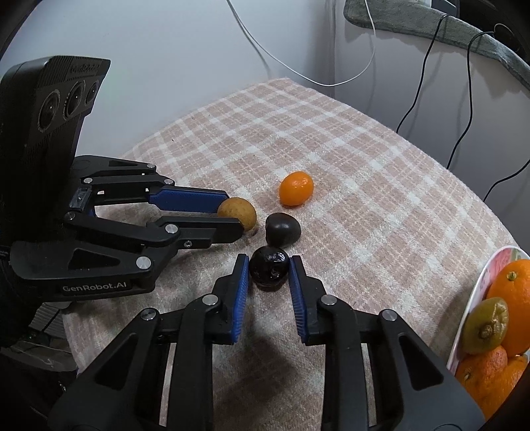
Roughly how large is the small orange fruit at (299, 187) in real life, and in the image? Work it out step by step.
Physical span ≈ 2.7 cm
Edge pixels: (278, 191), (313, 186)
Apparent span = √((313 − 278)² + (191 − 186)²) = 35 px
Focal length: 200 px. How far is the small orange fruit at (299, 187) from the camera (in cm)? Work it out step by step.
Distance = focal length × physical span ÷ apparent span = 200 × 2.7 ÷ 35 = 15.4 cm
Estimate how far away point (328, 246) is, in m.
0.137
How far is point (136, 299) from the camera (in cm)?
12.5
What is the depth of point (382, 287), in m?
0.113
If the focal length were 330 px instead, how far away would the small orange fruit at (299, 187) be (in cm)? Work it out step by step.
Distance = focal length × physical span ÷ apparent span = 330 × 2.7 ÷ 35 = 25.5 cm
